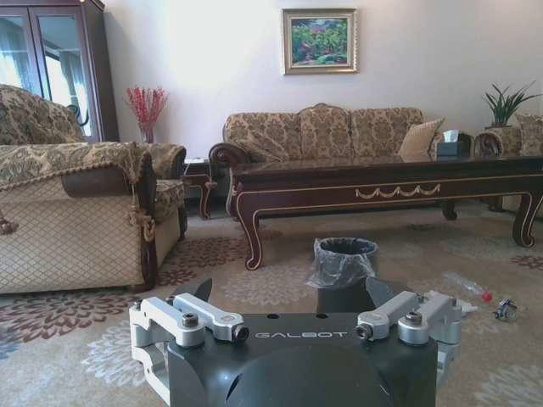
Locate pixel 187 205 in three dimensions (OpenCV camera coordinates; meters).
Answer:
(-0.874, -0.029, 3.436)

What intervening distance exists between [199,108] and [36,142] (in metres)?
2.12

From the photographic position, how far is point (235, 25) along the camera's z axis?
3444 millimetres

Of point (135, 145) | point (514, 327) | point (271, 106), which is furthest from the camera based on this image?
point (271, 106)

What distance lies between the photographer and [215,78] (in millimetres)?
3522

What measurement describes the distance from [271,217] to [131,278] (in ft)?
4.76

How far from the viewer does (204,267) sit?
70.97 inches

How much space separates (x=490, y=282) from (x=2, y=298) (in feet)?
7.15

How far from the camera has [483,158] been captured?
1.74 m

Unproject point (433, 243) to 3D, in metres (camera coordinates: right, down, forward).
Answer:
(0.964, 0.212, 1.993)

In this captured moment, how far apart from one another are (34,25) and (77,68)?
44.6 cm

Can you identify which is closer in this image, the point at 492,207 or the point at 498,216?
the point at 498,216

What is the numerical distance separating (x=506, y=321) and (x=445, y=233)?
3.742ft

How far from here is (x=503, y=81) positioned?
3755mm

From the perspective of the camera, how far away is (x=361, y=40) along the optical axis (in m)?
3.57

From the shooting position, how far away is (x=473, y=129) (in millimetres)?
3770

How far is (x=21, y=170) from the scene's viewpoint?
122.2cm

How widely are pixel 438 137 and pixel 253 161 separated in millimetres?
1662

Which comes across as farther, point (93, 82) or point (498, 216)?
point (93, 82)

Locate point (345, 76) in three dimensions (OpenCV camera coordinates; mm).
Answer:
(792, -1436, 3627)

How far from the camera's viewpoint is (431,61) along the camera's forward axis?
12.004ft

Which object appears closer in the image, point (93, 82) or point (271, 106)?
point (93, 82)

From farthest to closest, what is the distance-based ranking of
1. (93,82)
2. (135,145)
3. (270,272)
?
(93,82) → (270,272) → (135,145)
